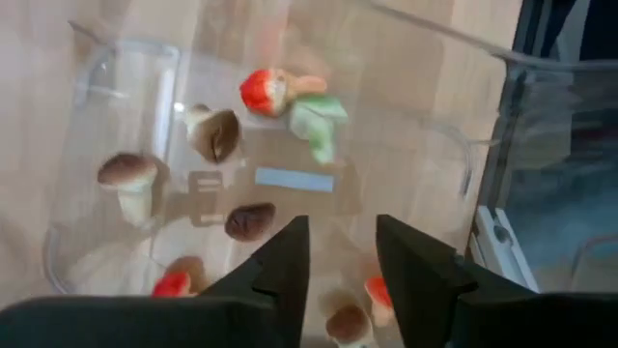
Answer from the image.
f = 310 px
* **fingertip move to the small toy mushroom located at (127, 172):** 9.9 cm to the left / 0.6 cm up / 4.5 cm forward
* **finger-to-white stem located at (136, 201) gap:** 10.8 cm
